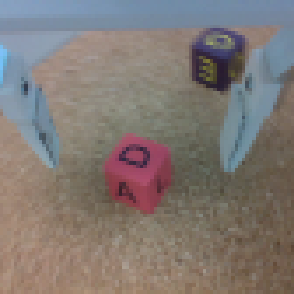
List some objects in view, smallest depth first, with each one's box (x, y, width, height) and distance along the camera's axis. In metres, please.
red letter cube: [105, 133, 67, 81]; 0.232 m
purple letter cube: [192, 28, 53, 63]; 0.302 m

